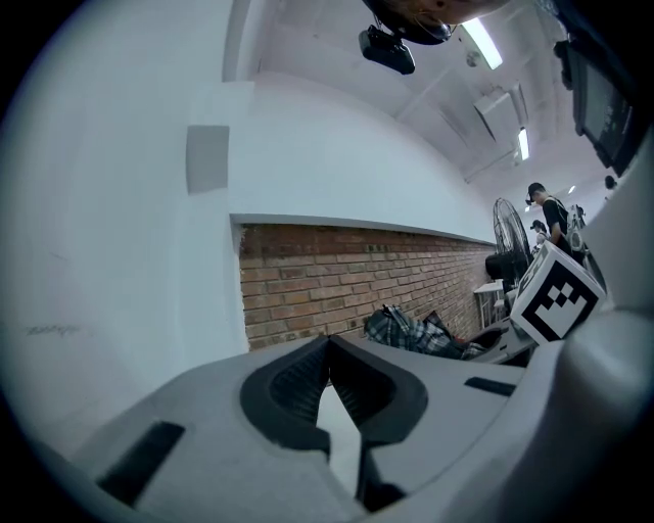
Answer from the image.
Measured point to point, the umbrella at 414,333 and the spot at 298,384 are 16.2 centimeters apart.
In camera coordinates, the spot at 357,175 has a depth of 84.3 centimeters.
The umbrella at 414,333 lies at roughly 17.0 centimeters from the camera.
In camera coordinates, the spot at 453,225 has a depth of 131.5 centimeters.
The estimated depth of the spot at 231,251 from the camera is 54.4 centimeters.
